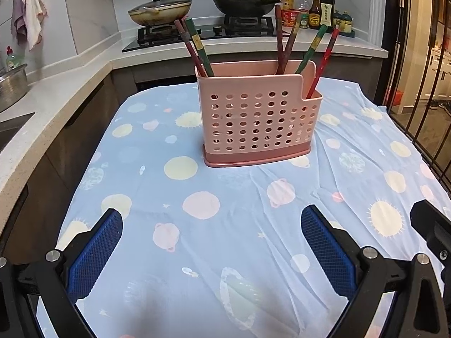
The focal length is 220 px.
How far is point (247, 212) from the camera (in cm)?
27.1
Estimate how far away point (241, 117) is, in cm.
29.2
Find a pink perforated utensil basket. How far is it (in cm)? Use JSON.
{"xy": [257, 119], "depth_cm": 29.4}
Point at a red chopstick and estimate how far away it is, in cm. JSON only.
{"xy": [335, 33], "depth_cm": 28.2}
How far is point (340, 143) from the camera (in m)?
0.361
